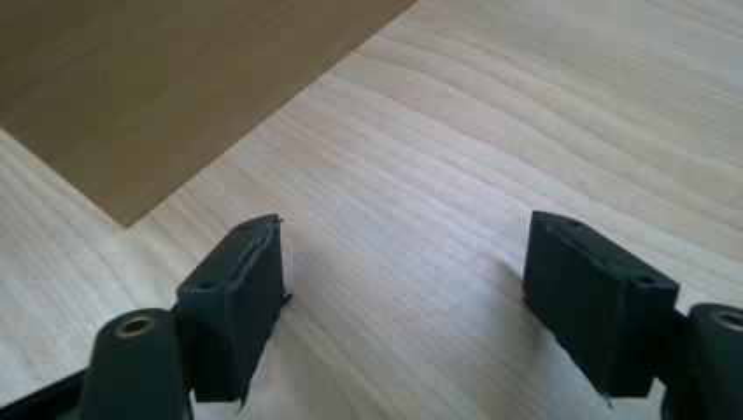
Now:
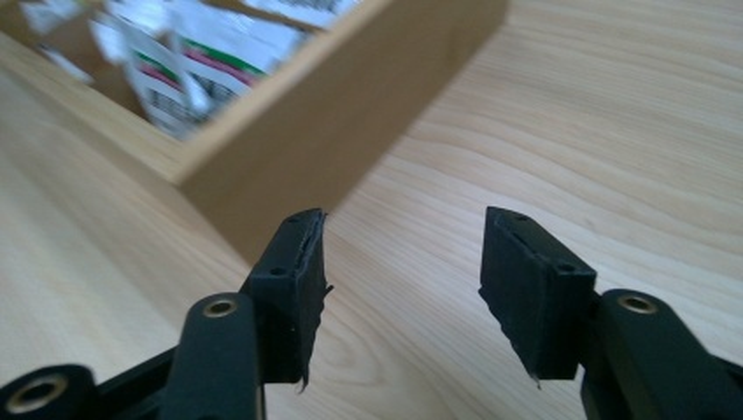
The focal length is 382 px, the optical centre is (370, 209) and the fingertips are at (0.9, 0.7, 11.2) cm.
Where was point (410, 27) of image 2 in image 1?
out of view
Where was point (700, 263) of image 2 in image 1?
[717, 247]
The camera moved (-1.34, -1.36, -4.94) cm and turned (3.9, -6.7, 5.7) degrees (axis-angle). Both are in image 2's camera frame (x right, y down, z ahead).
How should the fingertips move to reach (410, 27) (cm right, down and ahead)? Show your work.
Same point in image 1: out of view, so can't triangulate
Depth by eye ≈ 17.0 cm
Right of the camera = (x - centre x) * depth / focal length = (410 - 370) * 17.0 / 382 = 1.8 cm
Down from the camera = (y - centre y) * depth / focal length = (27 - 209) * 17.0 / 382 = -8.1 cm
From the fingertips = (right, down, depth) - fingertips = (1.8, -8.1, 17.0) - (0.9, 0.7, 11.2) = (0.9, -8.8, 5.8) cm
Between the fingers? no
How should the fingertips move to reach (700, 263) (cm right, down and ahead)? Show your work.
Same point in image 1: (717, 247)
Lens distortion: small
Without the rotation = (717, 247) rotated by (-3.9, 6.7, -5.7) degrees = (815, 238)
Shift in x = 815 - 700 = 115 px
Pixels from centre = 815 - 370 = 445 px
Depth = (focal length * move right - pixels from centre * move ahead) / shift = (382 * (-1.34) - 445 * (-4.94)) / 115 = (-511.88 - (-2198.3)) / 115 = 1686.42 / 115 = 14.7 cm
Right of the camera = (x - centre x) * depth / focal length = (700 - 370) * 14.7 / 382 = 12.7 cm
Down from the camera = (y - centre y) * depth / focal length = (263 - 209) * 14.7 / 382 = 2.1 cm
From the fingertips = (right, down, depth) - fingertips = (12.7, 2.1, 14.7) - (0.9, 0.7, 11.2) = (11.8, 1.4, 3.5) cm
Between the fingers? no
